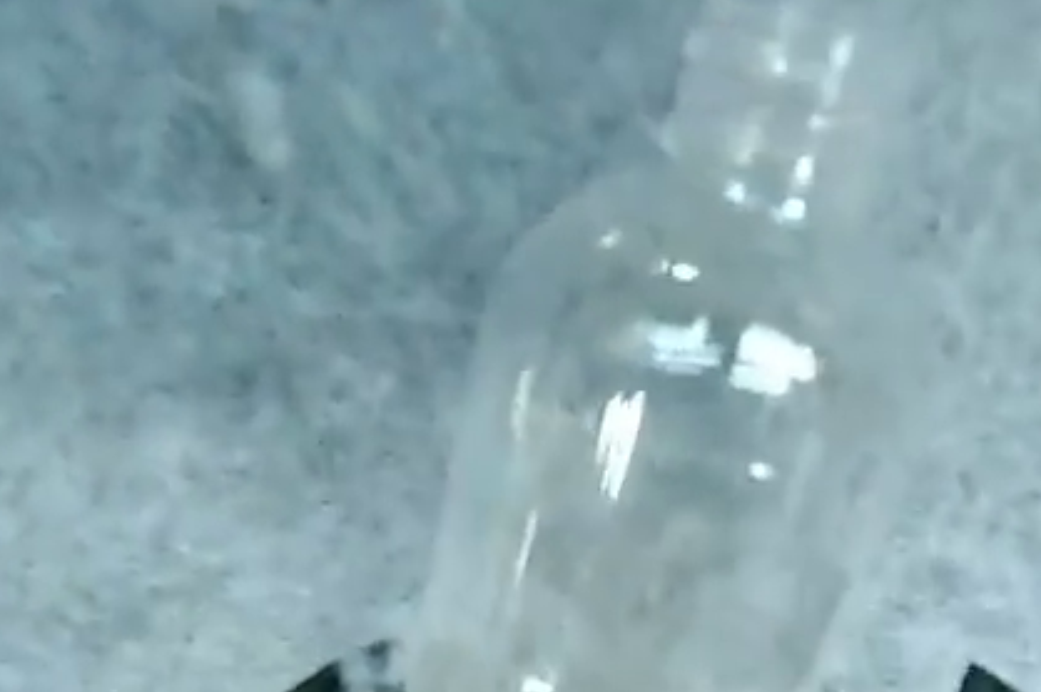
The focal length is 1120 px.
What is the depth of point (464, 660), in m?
0.14
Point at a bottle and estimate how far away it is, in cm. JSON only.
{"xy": [671, 456], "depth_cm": 12.4}
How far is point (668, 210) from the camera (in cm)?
11.9
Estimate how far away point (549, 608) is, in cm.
13.3
